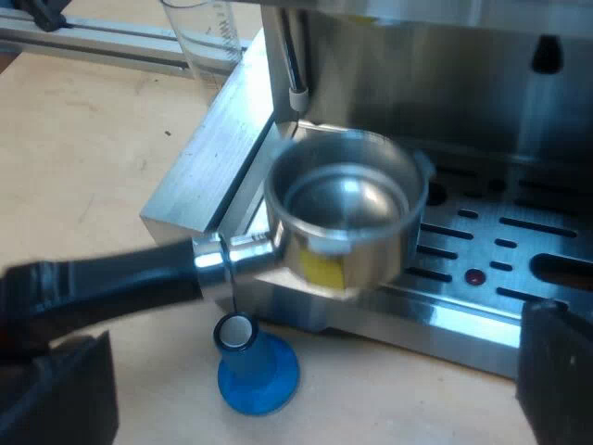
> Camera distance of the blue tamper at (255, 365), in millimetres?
314 mm
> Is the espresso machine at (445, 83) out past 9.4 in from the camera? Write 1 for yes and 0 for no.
1
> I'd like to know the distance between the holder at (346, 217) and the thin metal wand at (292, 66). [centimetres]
15.6 cm
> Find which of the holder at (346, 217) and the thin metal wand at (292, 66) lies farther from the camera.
the thin metal wand
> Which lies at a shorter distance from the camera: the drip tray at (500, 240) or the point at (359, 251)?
the point at (359, 251)
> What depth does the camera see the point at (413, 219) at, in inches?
8.0 in
